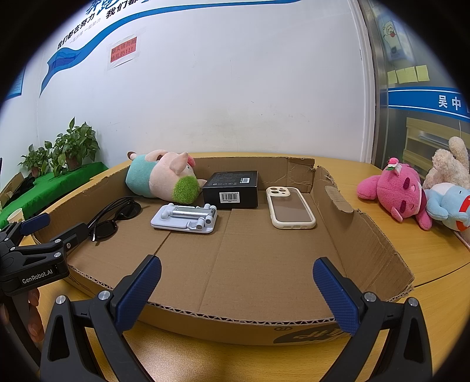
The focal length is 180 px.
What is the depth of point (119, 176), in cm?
34.5
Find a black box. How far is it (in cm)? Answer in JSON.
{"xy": [231, 189], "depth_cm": 32.2}
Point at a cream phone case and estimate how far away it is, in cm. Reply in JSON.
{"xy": [289, 207], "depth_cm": 32.2}
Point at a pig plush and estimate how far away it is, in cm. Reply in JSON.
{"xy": [160, 177], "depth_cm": 32.4}
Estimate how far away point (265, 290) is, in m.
0.18
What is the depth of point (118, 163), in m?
1.01
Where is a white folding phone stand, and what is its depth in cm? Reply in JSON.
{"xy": [184, 219], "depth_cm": 28.4}
